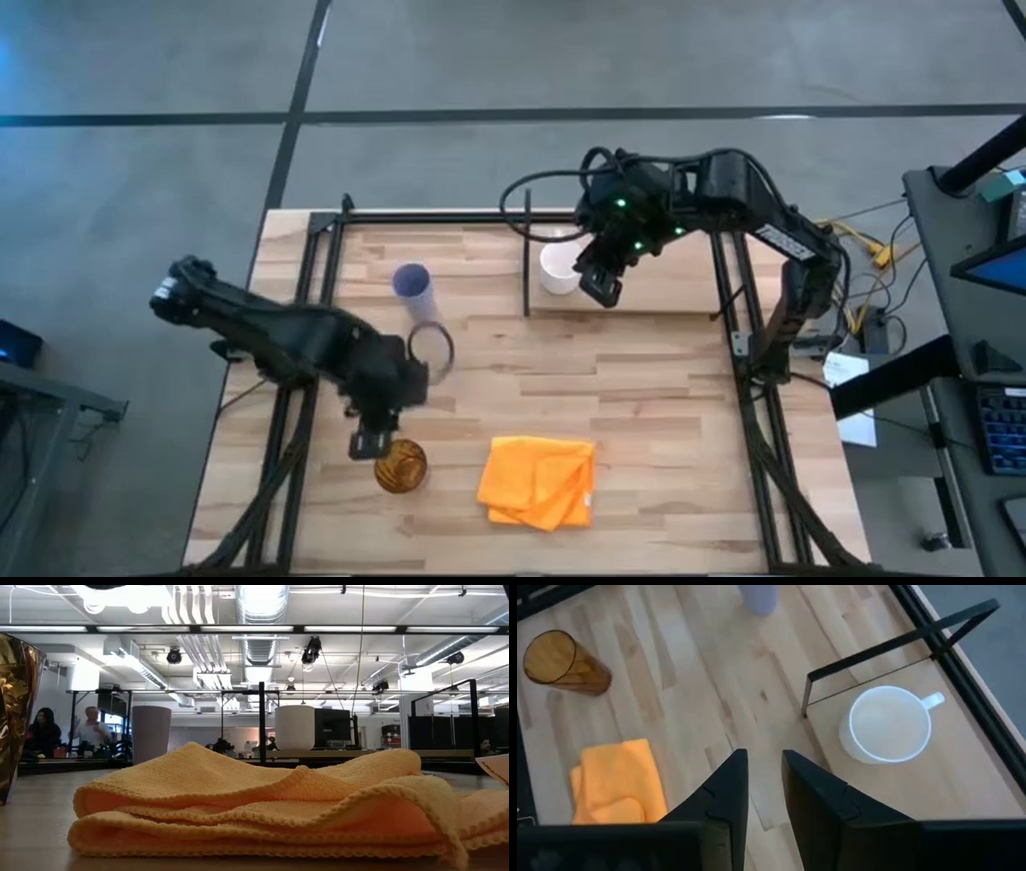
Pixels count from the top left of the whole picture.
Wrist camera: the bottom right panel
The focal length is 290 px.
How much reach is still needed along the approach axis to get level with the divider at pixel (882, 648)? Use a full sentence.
The fingertips would draw level with the divider at pixel (882, 648) after a forward move of 19.7 cm.
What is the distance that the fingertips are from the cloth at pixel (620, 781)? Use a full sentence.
From the end effector fingertips to the cloth at pixel (620, 781) it is 42.9 cm.
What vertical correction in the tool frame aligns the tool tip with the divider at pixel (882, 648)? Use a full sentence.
Looking through the wrist camera, the vertical separation between the gripper's forward line and the divider at pixel (882, 648) is 1.6 cm up.
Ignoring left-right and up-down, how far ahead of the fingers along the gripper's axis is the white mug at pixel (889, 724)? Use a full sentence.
The approach depth from the fingertips to the white mug at pixel (889, 724) is about 24.2 cm.
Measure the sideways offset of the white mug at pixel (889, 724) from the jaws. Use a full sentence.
Measured sideways from the fingers, the position of the white mug at pixel (889, 724) is 17.6 cm right.
